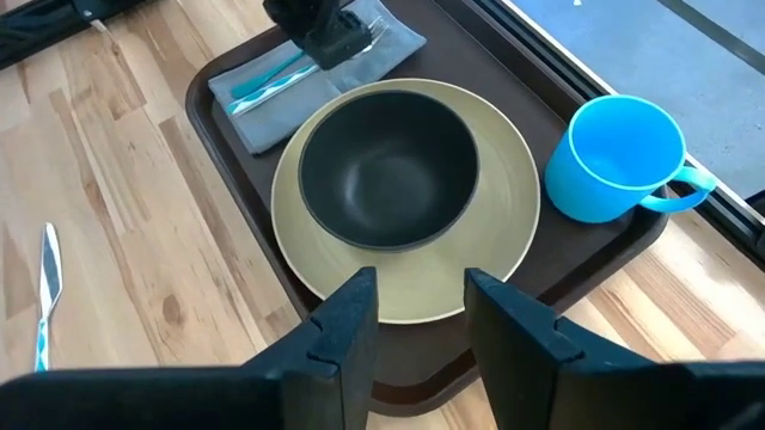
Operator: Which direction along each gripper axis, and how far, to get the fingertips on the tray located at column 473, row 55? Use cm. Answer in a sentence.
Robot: Move the gripper 8.7 centimeters to the right, 7.4 centimeters up and 40.1 centimeters forward.
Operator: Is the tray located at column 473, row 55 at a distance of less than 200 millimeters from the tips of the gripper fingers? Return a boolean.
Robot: False
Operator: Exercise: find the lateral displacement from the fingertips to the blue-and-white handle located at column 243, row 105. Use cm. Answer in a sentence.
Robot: Relative to the jaws, the side-to-side position of the blue-and-white handle located at column 243, row 105 is 17.8 centimeters to the left.
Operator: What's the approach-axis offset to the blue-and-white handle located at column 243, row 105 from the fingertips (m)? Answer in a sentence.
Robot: For the fingertips to be even with the blue-and-white handle located at column 243, row 105, the arm must advance 0.358 meters.
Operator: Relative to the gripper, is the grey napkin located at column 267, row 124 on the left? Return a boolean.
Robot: True
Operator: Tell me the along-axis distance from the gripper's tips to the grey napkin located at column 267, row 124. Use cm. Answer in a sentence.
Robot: Moving straight along its axis, the tool tip reaches the level of the grey napkin located at column 267, row 124 after 34.6 centimeters.
